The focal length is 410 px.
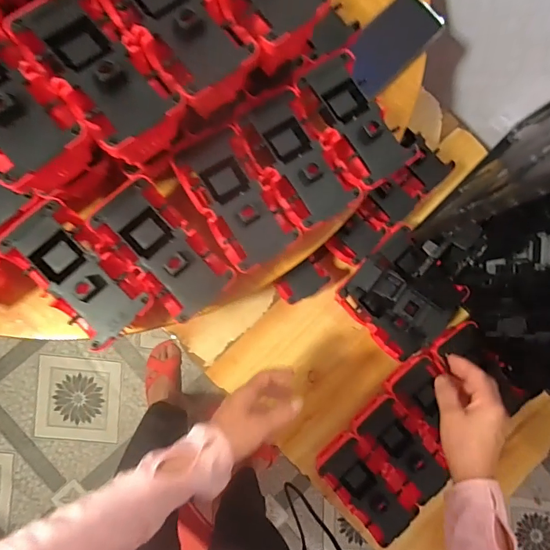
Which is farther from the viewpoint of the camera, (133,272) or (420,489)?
(420,489)

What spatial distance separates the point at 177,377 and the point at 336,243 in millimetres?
742

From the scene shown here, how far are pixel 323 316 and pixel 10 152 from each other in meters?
0.52

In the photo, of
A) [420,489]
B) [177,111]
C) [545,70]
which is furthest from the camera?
[545,70]

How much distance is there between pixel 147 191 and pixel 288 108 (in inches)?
7.17

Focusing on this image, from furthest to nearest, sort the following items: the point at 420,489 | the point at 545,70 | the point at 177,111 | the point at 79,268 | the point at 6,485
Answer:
the point at 6,485 > the point at 545,70 > the point at 420,489 > the point at 79,268 > the point at 177,111

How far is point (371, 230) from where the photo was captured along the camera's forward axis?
641 mm

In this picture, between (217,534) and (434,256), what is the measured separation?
672 millimetres

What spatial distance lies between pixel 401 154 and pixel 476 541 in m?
0.39

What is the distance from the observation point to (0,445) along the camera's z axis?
1.18m

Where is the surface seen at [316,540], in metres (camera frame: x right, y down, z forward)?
(0.128, 0.822, 1.263)

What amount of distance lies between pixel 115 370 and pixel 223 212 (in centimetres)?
96.1

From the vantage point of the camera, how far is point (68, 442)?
1.19m

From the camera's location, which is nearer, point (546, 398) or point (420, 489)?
point (420, 489)

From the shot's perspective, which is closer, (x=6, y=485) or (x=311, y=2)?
(x=311, y=2)

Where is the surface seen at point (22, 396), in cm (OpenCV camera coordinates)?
(-73.5, 35.4, 118.8)

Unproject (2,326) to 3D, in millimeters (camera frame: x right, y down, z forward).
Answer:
(-324, 62, 484)

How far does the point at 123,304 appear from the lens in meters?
0.41

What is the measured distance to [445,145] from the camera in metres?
0.76

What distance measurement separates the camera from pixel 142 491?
13.23 inches

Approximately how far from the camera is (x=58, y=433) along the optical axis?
118.8 centimetres

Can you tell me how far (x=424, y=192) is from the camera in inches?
25.53

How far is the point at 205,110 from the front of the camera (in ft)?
1.33
